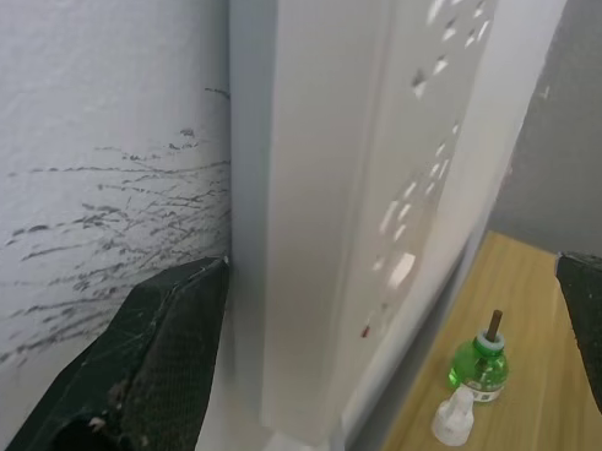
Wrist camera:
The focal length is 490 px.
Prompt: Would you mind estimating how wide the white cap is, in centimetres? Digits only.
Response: 2.4

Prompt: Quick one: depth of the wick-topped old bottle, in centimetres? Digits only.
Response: 35.7

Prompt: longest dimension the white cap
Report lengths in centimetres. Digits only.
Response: 3.9

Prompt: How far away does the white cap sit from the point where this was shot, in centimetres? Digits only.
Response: 32.0

